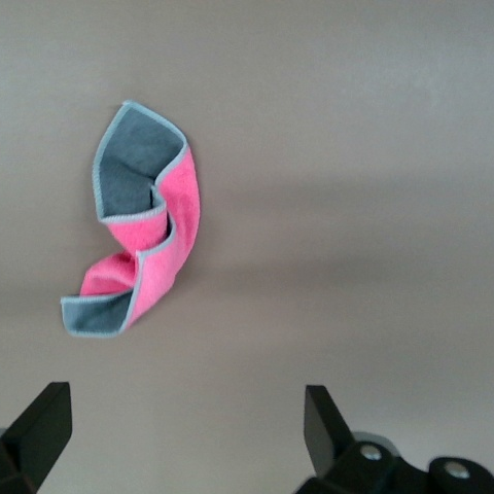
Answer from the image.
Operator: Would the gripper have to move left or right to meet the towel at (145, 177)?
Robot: left
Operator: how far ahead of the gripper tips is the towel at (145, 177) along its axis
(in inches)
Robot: 8.5in
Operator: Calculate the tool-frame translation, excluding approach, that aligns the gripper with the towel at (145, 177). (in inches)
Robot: 2.1in to the left, 4.0in up
